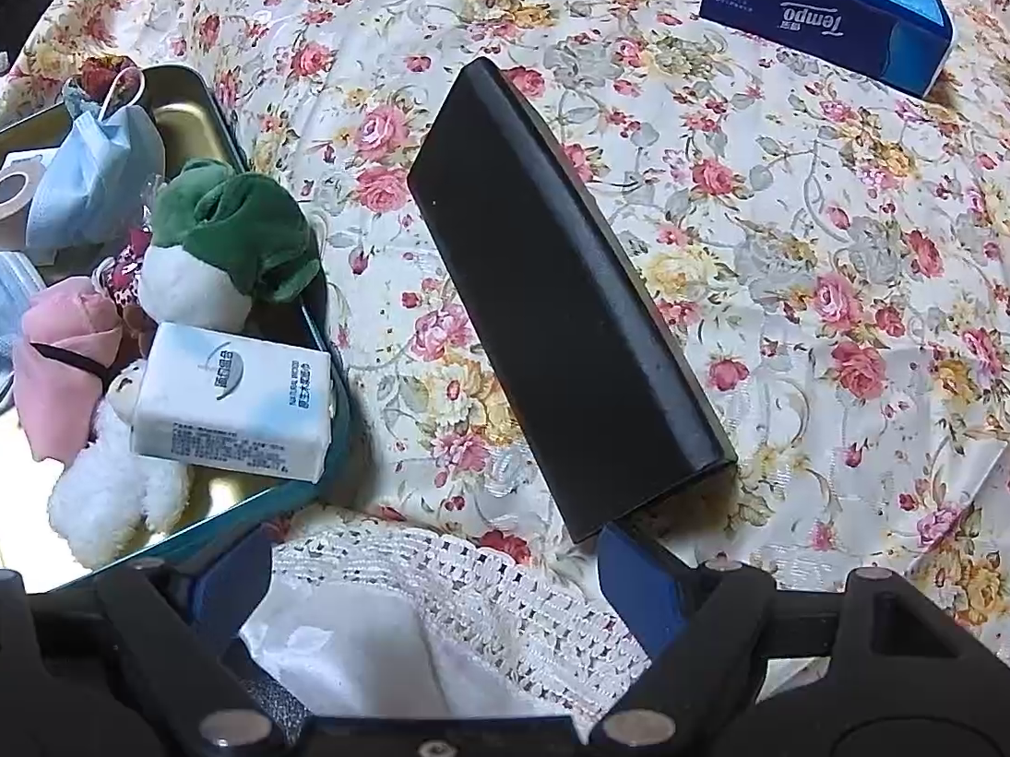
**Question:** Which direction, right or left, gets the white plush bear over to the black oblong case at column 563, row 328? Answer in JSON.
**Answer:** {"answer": "right"}

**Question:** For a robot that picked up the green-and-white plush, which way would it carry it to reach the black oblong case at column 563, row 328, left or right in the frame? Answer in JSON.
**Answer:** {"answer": "right"}

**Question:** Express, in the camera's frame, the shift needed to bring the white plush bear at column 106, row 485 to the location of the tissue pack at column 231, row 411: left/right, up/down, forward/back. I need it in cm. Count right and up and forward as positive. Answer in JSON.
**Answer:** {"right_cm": 7.1, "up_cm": 3.6, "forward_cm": -3.5}

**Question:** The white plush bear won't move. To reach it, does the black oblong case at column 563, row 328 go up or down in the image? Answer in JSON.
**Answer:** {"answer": "down"}

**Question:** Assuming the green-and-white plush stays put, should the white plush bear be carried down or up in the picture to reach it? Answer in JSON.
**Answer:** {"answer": "up"}

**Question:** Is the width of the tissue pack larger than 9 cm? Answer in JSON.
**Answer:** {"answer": false}

